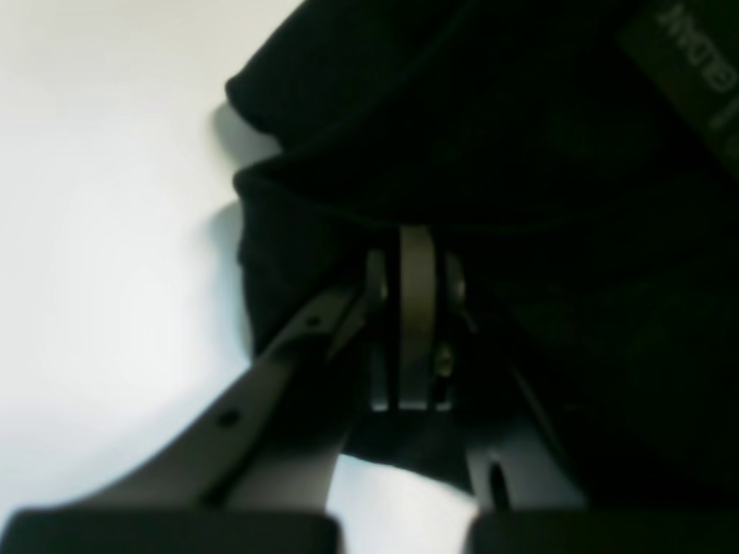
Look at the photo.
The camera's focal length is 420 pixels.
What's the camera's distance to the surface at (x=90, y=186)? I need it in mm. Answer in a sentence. Relative to the camera, the surface at (x=90, y=186) sits at a depth of 123 mm.
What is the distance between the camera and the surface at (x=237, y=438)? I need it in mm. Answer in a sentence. The camera sees the surface at (x=237, y=438) at a depth of 59 mm.
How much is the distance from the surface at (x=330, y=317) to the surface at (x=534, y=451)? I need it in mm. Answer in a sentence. The straight-line distance between the surface at (x=330, y=317) and the surface at (x=534, y=451) is 45 mm.
